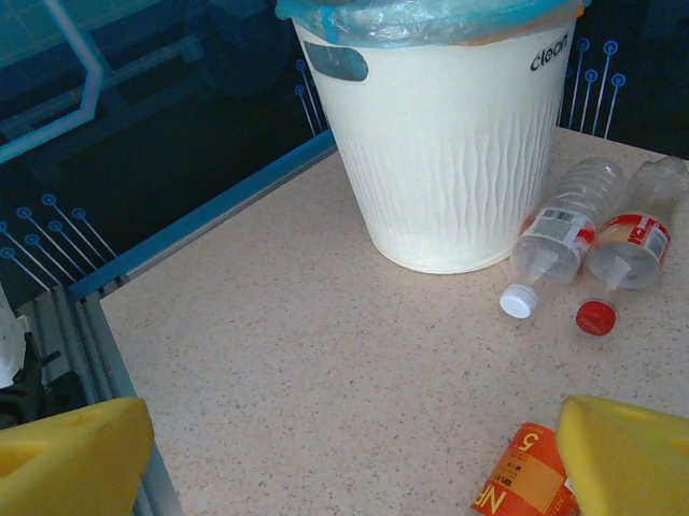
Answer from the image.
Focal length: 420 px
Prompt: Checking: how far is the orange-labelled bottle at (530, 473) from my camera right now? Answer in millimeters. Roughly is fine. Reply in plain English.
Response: Close to 281 mm.

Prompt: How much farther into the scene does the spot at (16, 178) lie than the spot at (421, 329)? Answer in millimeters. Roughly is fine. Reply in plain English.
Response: It's 128 mm farther away.

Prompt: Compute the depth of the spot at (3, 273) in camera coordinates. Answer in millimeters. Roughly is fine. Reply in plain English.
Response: Around 625 mm.

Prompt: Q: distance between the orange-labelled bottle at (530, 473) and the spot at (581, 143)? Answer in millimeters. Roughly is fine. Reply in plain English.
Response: Around 508 mm.

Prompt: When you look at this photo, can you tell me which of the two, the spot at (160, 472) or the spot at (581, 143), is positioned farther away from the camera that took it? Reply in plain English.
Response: It's the spot at (581, 143).

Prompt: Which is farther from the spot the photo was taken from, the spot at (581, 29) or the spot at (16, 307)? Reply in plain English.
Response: Farther: the spot at (16, 307)

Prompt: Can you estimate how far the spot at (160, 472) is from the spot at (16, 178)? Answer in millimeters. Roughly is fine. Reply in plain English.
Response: Just about 459 mm.

